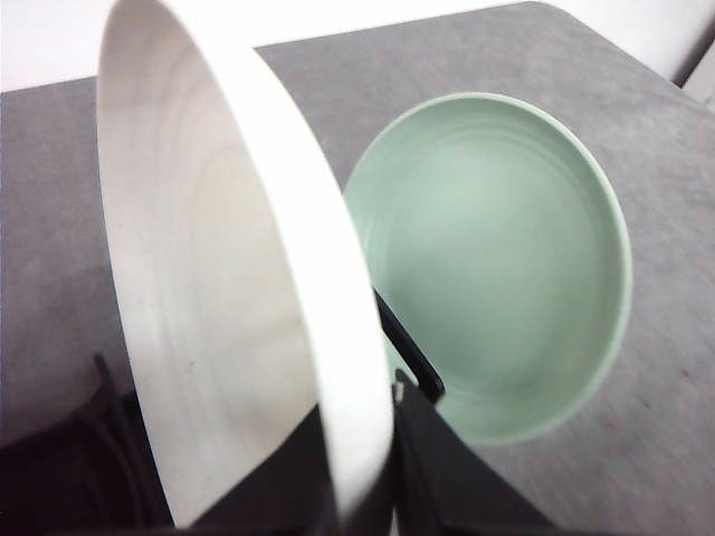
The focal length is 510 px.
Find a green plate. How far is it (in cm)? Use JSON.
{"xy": [503, 257], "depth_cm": 30.1}
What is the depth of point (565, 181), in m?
0.262
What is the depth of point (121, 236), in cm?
23.0
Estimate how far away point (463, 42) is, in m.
0.675
